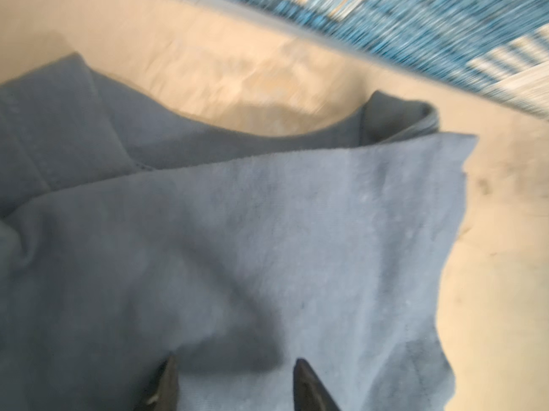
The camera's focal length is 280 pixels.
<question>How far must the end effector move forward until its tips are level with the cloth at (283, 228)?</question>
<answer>32 mm</answer>
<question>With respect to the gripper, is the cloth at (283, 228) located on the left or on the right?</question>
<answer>right</answer>
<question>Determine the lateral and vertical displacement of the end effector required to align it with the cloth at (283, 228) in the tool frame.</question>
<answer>right by 20 mm; up by 34 mm</answer>
